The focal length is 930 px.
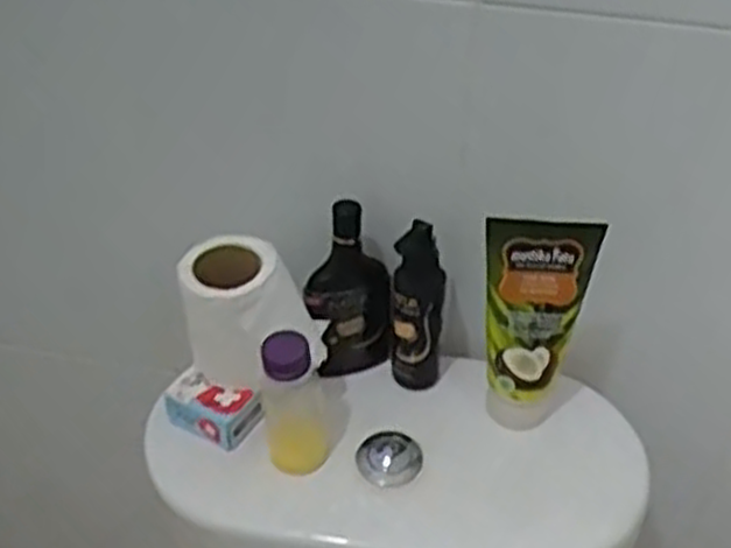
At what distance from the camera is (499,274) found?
2.062ft

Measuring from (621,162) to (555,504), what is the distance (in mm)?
285

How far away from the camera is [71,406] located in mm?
1179

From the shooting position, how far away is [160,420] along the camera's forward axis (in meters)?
0.732

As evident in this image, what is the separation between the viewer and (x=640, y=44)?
709 millimetres

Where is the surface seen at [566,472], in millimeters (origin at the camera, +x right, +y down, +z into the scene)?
(145, 144, 671)

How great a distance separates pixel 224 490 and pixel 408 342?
0.178 metres

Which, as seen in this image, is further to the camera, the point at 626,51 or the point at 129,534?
the point at 129,534

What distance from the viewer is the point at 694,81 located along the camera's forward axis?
2.443 ft

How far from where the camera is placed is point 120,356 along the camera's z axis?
3.639 feet

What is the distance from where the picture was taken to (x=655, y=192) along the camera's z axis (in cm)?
78.2

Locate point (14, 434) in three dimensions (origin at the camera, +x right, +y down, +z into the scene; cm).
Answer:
(-44.7, 20.4, 120.5)

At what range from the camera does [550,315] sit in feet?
2.090

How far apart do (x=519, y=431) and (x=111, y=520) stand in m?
0.840

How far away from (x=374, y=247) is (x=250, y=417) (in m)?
0.161

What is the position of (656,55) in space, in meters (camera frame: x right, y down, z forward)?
(0.229, -0.172, 0.723)

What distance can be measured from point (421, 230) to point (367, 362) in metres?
0.139

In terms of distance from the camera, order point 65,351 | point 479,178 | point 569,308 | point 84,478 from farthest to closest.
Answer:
point 84,478, point 65,351, point 479,178, point 569,308

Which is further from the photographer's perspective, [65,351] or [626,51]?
[65,351]

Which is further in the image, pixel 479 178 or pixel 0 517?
pixel 0 517

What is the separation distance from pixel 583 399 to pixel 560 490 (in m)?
0.086

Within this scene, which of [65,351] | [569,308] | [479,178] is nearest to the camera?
[569,308]

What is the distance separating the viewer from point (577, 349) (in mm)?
830
